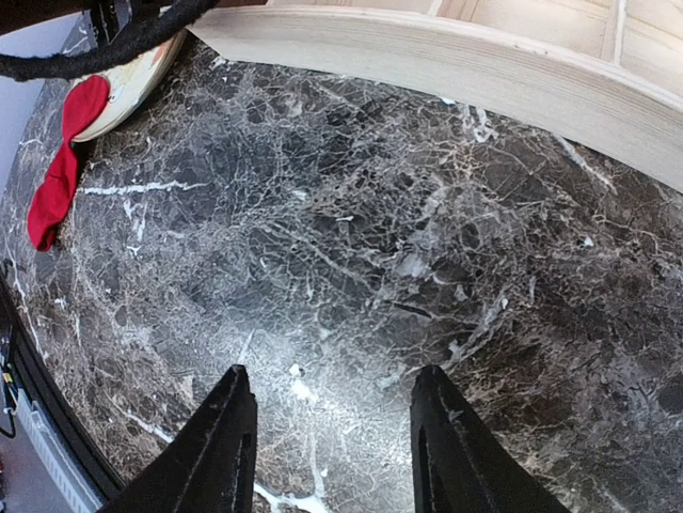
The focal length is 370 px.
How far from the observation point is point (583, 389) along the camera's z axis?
0.118 m

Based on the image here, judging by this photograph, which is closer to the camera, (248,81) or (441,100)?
(441,100)

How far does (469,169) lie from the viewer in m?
0.152

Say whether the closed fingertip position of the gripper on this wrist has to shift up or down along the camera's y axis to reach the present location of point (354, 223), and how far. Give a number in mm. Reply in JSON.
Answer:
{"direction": "up", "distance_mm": 46}

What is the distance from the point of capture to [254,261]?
193mm

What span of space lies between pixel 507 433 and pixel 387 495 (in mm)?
63

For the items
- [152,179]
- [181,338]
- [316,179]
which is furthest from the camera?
[152,179]

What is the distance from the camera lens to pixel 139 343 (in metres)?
0.227

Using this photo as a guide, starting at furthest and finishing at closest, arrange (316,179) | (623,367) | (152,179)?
1. (152,179)
2. (316,179)
3. (623,367)

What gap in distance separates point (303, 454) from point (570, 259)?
0.154 meters

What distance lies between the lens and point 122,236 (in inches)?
9.87

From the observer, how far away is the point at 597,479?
0.352 feet

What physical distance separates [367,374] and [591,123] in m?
0.143

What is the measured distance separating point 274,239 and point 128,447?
201 mm

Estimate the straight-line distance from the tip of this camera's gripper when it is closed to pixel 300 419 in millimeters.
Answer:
103

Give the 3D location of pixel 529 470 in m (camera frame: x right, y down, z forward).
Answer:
(0.084, 0.090, 0.121)

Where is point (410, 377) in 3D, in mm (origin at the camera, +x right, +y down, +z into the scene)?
(34, 52, 150)

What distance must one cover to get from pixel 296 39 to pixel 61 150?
315 millimetres

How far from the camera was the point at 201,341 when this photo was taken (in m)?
0.202

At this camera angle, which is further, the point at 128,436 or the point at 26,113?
the point at 26,113

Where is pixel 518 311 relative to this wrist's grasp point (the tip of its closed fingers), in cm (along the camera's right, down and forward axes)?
(7.5, -0.8, 5.5)

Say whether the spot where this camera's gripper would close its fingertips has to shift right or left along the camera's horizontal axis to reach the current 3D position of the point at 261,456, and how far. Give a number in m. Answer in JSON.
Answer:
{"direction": "left", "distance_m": 0.038}

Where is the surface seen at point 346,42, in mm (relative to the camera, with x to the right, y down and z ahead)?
(7, -97, 146)

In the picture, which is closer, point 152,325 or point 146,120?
point 152,325

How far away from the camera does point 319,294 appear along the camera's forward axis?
0.174 m

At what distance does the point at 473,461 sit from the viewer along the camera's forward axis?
0.152ft

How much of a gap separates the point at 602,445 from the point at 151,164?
1.051 feet
